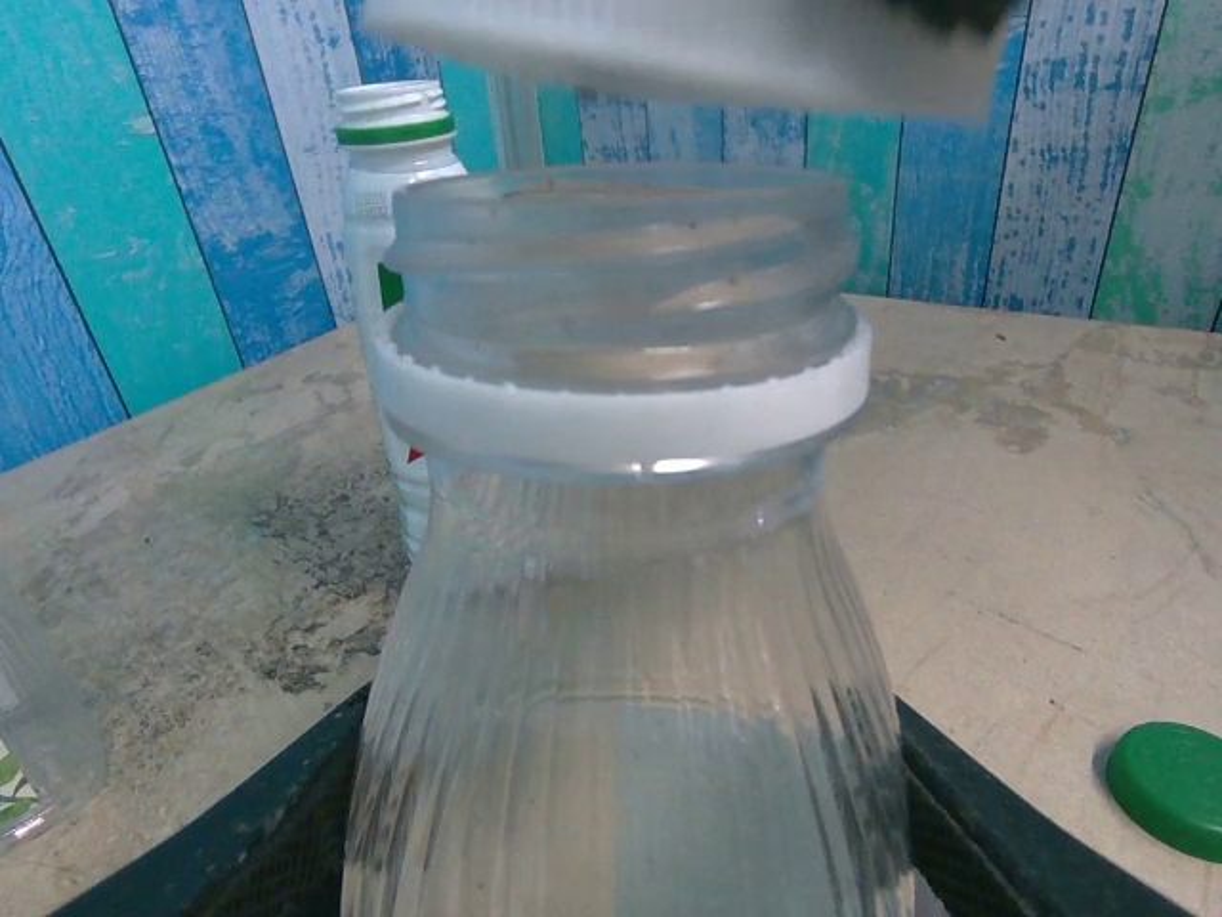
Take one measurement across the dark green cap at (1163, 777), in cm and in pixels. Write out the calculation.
Physical span ≈ 3.6 cm
Endpoints: (1163, 723), (1163, 841)
Apparent span = 841 − 723 = 118 px
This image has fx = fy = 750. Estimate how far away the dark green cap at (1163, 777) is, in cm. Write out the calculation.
Distance from the camera = focal length × physical span ÷ apparent span = 750 × 3.6 ÷ 118 = 22.9 cm
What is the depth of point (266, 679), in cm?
29.2
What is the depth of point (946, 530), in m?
0.34
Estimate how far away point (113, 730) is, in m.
0.27
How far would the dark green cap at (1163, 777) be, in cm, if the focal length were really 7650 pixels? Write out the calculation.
Distance from the camera = focal length × physical span ÷ apparent span = 7650 × 3.6 ÷ 118 = 233.4 cm
